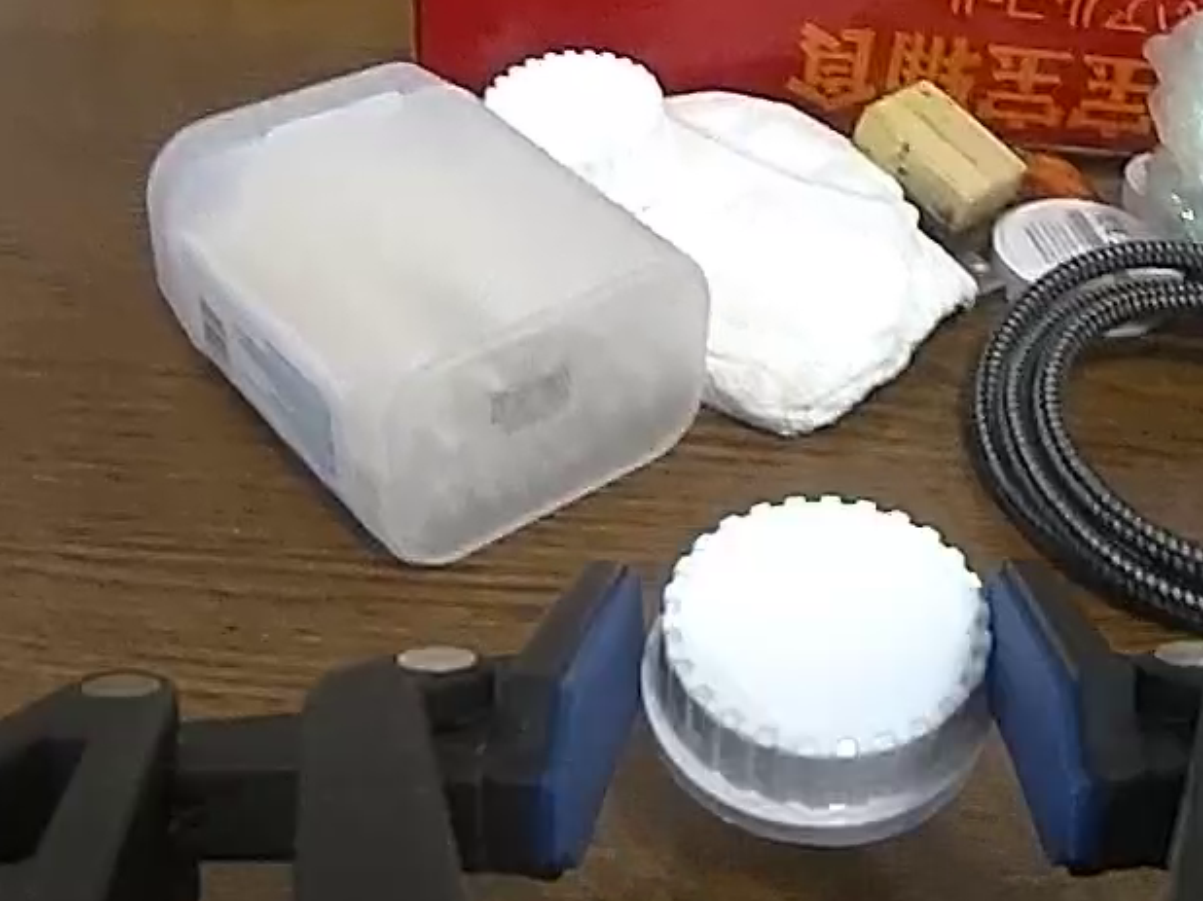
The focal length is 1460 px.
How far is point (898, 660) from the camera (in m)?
0.141
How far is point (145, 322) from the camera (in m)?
0.255
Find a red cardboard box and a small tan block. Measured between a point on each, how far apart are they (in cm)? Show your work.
Red cardboard box: at (1024, 20), depth ~ 32.4 cm
Small tan block: at (941, 148), depth ~ 29.9 cm
Gap across the image ~ 3.7 cm
Depth gap = 32.4 - 29.9 = 2.5 cm
Distance = sqrt(gap across the image**2 + depth gap**2) = sqrt(3.7**2 + 2.5**2) = 4.5 cm
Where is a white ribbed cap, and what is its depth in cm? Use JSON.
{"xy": [822, 658], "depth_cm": 14.2}
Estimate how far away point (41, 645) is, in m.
0.186
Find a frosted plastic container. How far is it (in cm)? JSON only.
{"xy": [421, 312], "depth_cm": 20.9}
